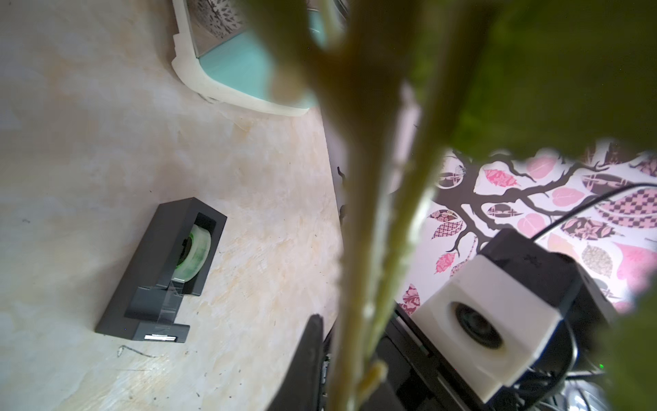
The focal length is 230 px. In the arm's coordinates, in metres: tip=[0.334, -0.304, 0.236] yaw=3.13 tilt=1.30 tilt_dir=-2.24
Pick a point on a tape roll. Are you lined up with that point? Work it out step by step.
Tape roll: pixel (197, 243)
Where the gripper would land if lowered vertically: (77, 315)
Offset right in the picture ≈ 0.039 m
Offset up in the picture ≈ 0.054 m
Picture right, in the arm's axes = (cos(yaw), sin(yaw)) = (cos(3.13), sin(3.13)) = (-1.000, 0.012)
Picture up, in the arm's axes = (-sin(yaw), cos(yaw)) = (-0.012, -1.000)
Move = offset right × picture right + offset up × picture up = 0.039 × (-1.000, 0.012) + 0.054 × (-0.012, -1.000) = (-0.040, -0.054) m
New position = tip + move = (0.334, -0.304) + (-0.040, -0.054) = (0.294, -0.358) m
Length of the move = √((-0.040)² + (-0.054)²) = 0.067 m
Lined up (within 0.02 m)? 0.067 ≥ 0.02, so no
